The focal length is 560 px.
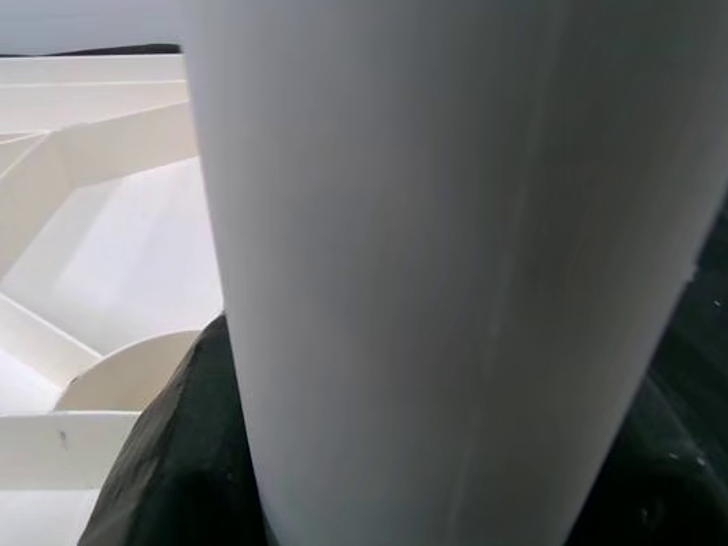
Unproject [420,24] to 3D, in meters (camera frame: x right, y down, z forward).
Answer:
(0.004, -0.018, 0.040)

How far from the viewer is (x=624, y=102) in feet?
0.139

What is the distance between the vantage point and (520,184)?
0.149 feet

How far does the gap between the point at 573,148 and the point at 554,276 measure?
12 millimetres

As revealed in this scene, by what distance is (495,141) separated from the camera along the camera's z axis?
44 millimetres

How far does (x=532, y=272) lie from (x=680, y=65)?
0.019m

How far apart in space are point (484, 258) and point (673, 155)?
17 mm

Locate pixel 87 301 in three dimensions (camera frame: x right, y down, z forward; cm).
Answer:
(-10.3, 1.1, 20.1)

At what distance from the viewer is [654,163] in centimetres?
4.5

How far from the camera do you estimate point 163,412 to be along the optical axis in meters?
0.061

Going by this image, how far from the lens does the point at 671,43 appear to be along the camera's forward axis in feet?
0.132

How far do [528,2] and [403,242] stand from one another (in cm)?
2.1

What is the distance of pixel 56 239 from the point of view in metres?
0.240

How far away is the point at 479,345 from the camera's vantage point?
5.3 centimetres

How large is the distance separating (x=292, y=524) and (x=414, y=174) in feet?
0.130

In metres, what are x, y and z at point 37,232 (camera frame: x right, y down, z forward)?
(-0.150, -0.018, 0.245)

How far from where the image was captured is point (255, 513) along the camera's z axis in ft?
0.200
